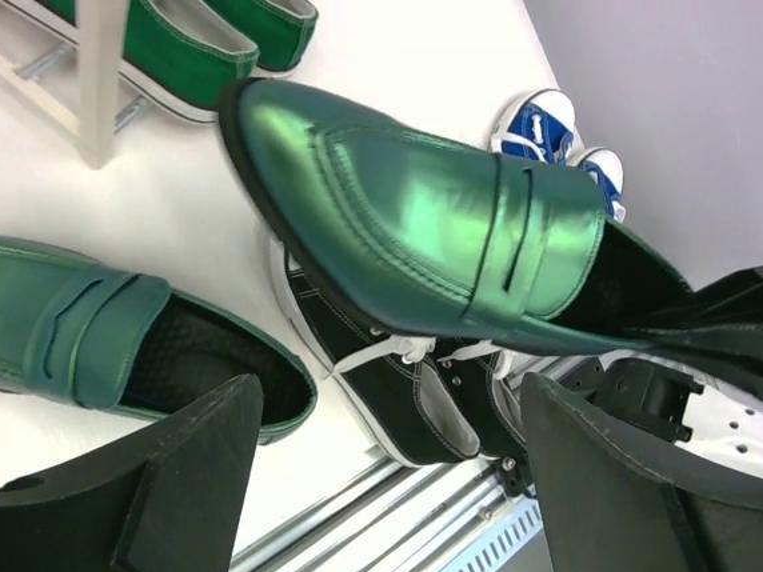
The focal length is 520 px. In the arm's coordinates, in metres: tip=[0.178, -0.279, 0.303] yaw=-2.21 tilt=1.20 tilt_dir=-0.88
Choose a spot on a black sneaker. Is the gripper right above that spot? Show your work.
Black sneaker: at (386, 372)
Going straight down, the gripper lands at: (199, 431)
Offset right in the image ≈ 0.128 m
Offset up in the image ≈ 0.047 m
Image right, in the arm's axes = (cos(yaw), sin(yaw)) = (cos(-2.21), sin(-2.21)) = (-0.597, -0.803)
Image up, in the arm's axes = (-sin(yaw), cos(yaw)) = (0.803, -0.597)
Move = offset right · image right + offset up · image up = 0.128 · (-0.597, -0.803) + 0.047 · (0.803, -0.597) = (-0.039, -0.131) m
Goal = tip + move = (0.178, -0.279) + (-0.039, -0.131) = (0.139, -0.410) m
Distance to move = √((-0.039)² + (-0.131)²) = 0.137 m
Lined up (within 0.02 m)? 0.137 ≥ 0.02, so no
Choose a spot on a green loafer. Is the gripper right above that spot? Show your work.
Green loafer: at (56, 326)
Going straight down, the gripper lands at: (199, 431)
Offset right in the image ≈ -0.097 m
Offset up in the image ≈ 0.052 m
Image right, in the arm's axes = (cos(yaw), sin(yaw)) = (cos(-2.21), sin(-2.21)) = (-0.597, -0.803)
Image up, in the arm's axes = (-sin(yaw), cos(yaw)) = (0.803, -0.597)
Move = offset right · image right + offset up · image up = -0.097 · (-0.597, -0.803) + 0.052 · (0.803, -0.597) = (0.100, 0.047) m
Goal = tip + move = (0.178, -0.279) + (0.100, 0.047) = (0.278, -0.232) m
Distance to move = √(0.100² + 0.047²) = 0.110 m
Lined up (within 0.02 m)? 0.110 ≥ 0.02, so no
